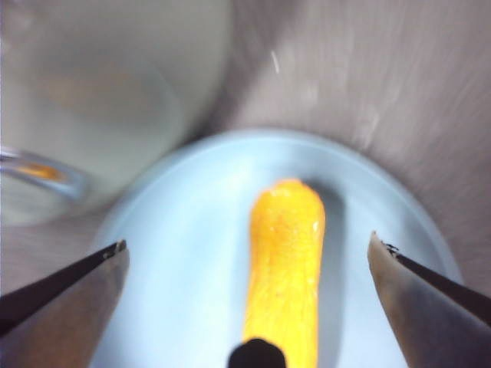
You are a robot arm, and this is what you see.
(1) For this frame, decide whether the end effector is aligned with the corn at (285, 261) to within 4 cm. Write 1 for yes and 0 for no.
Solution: 1
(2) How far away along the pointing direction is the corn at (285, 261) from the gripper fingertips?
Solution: 2.4 cm.
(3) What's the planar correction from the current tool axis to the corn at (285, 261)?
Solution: Right 1.6 cm / down 2.1 cm.
